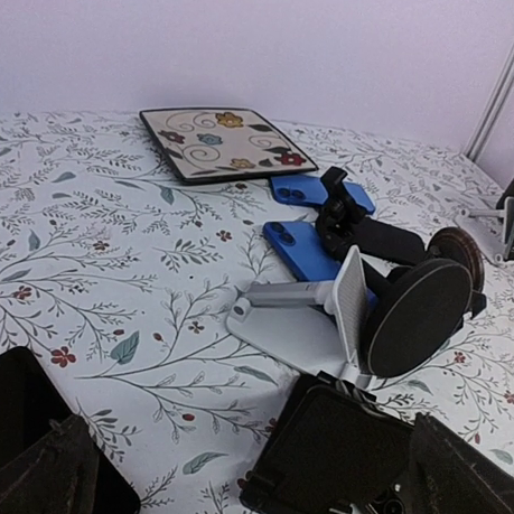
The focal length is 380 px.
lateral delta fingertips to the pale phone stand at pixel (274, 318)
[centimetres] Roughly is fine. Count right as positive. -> 2
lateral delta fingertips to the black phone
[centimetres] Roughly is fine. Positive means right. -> -16
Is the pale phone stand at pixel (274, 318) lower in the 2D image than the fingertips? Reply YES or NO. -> NO
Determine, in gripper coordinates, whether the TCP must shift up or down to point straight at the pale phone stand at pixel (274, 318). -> down
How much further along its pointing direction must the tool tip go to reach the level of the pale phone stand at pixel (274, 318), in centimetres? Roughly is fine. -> 20
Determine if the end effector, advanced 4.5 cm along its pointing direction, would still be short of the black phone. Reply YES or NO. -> YES
